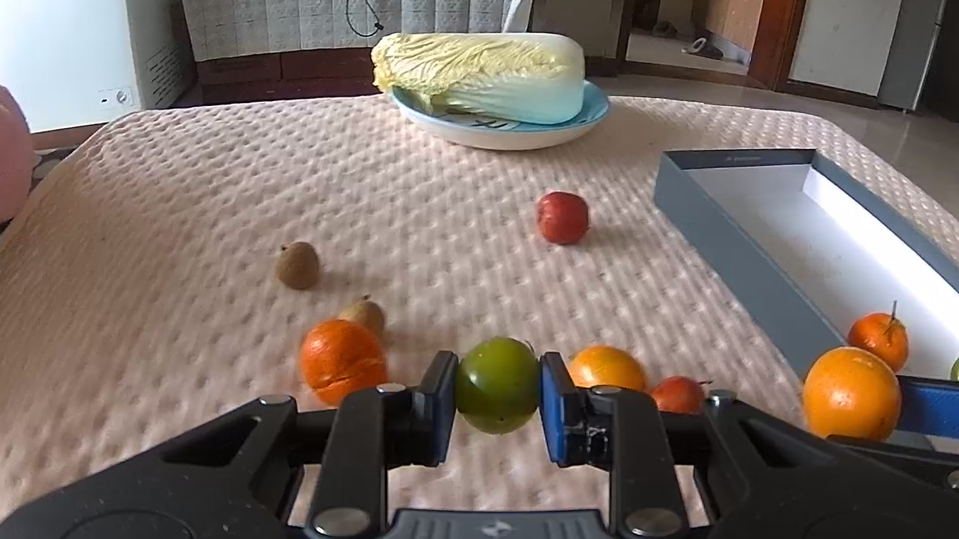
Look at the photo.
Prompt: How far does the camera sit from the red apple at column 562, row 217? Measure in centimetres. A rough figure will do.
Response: Depth: 32 cm.

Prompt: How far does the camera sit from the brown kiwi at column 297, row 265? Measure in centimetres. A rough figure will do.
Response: Depth: 28 cm.

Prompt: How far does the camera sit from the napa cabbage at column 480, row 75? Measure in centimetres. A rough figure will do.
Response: Depth: 44 cm.

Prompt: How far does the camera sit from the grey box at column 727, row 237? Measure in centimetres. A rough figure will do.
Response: Depth: 30 cm.

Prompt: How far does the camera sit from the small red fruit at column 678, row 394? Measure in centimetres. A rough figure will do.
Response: Depth: 21 cm.

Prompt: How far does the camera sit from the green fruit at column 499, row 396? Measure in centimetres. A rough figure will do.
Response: Depth: 13 cm.

